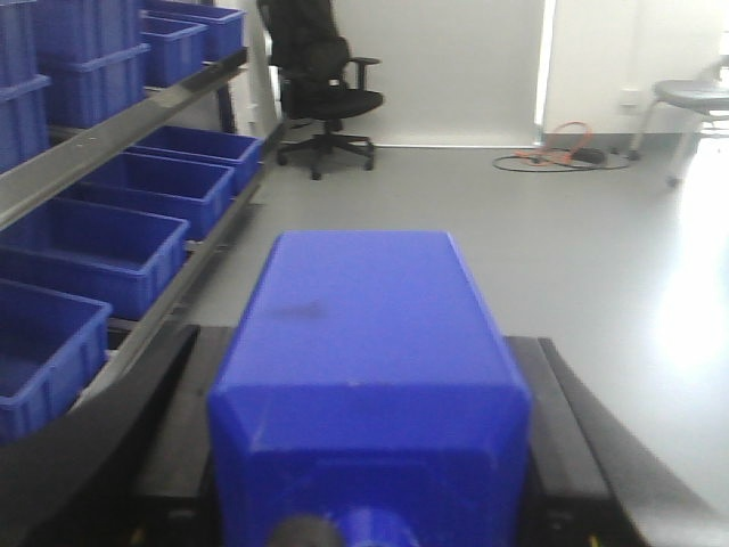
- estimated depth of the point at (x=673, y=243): 2.23 m.
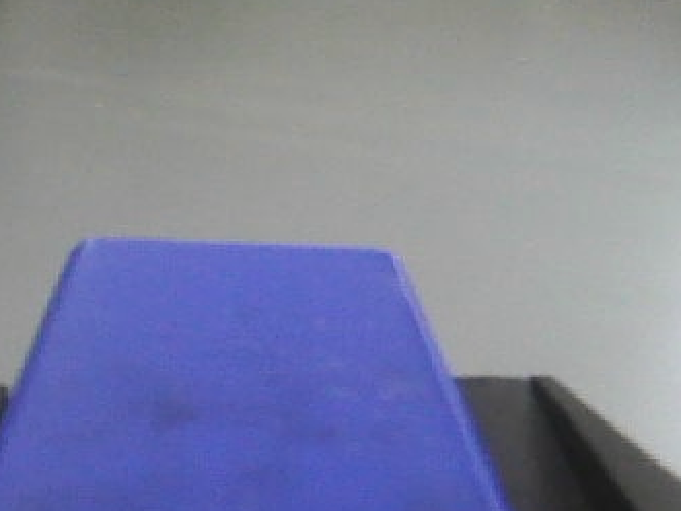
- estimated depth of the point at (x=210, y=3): 2.75 m.
